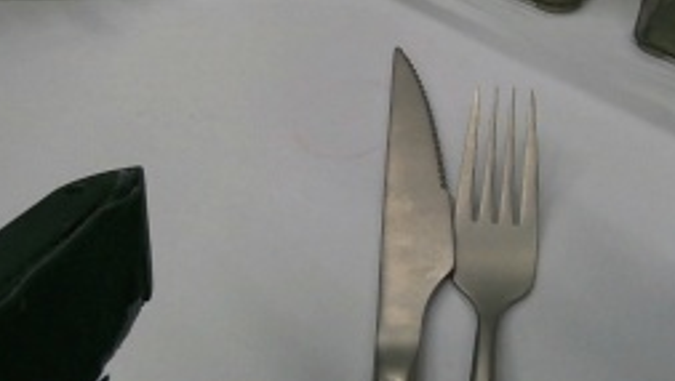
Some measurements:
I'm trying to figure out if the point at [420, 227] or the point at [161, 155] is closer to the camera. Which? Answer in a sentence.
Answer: For the point at [420, 227] versus the point at [161, 155], closer to the camera is the point at [420, 227].
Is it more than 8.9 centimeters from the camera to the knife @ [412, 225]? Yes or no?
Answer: yes
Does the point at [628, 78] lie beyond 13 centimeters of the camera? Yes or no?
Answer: yes
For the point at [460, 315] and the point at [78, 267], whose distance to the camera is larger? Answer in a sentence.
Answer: Comparing how far the point at [460, 315] and the point at [78, 267] are from the camera, the farther is the point at [460, 315].
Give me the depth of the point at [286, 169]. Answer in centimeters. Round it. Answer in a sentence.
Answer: Relative to the camera, the point at [286, 169] sits at a depth of 19 centimeters.
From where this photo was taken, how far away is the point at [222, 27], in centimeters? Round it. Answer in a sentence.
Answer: The z-distance from the camera to the point at [222, 27] is 25 centimeters.
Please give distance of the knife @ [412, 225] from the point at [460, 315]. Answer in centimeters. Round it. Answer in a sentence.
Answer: distance from the knife @ [412, 225] to the point at [460, 315] is roughly 3 centimeters
